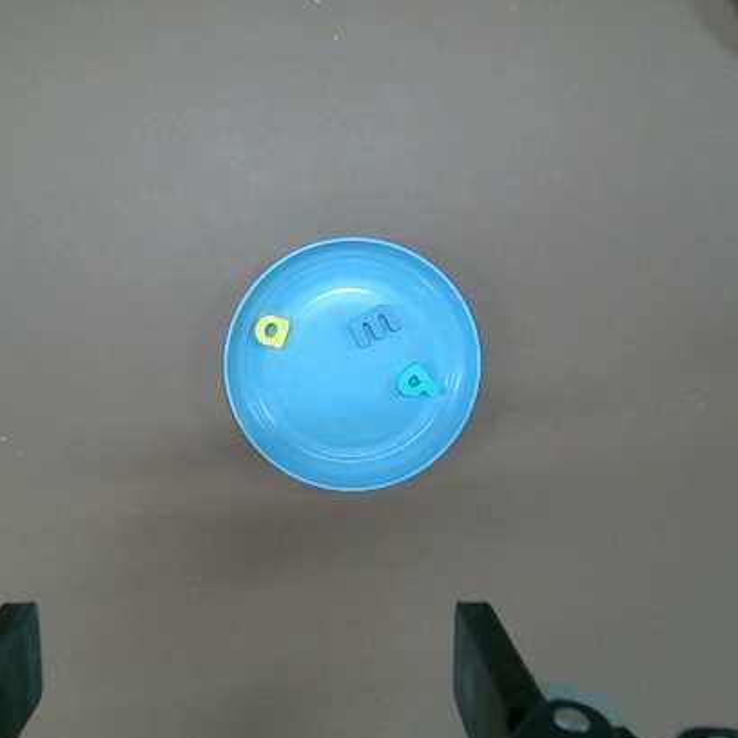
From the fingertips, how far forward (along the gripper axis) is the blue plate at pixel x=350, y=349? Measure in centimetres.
39.7
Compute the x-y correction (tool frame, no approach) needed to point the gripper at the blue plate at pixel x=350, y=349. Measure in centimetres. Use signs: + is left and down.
(-5.5, -3.0)
